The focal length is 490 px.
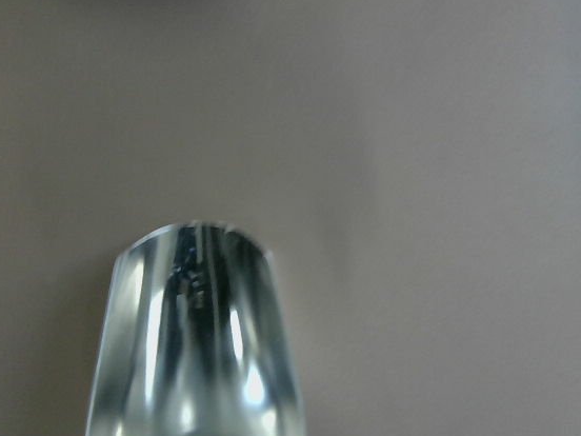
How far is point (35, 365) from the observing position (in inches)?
9.67

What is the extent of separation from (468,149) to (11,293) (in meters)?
0.241

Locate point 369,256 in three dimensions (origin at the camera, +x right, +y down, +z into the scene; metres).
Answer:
(0.041, 0.020, 0.251)

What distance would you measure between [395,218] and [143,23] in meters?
0.155

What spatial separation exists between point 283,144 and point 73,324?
0.139 m

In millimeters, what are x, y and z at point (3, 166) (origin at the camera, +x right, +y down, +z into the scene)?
(-137, -24, 235)

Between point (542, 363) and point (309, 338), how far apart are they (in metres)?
0.129

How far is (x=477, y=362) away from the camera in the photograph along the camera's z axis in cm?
26.0

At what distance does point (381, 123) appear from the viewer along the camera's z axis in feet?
0.804

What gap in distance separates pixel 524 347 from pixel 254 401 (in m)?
0.148

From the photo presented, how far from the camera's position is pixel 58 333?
244mm

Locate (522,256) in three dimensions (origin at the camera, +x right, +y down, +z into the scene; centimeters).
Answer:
(12.3, 2.0, 25.6)

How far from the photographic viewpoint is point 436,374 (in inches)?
10.18

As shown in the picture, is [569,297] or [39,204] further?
[569,297]

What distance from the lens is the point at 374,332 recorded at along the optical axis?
25.4 centimetres

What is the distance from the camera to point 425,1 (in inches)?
9.49

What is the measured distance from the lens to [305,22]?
0.238 metres

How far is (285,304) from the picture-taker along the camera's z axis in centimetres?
25.0

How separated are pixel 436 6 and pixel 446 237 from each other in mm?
115

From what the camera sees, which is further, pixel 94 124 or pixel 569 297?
pixel 569 297
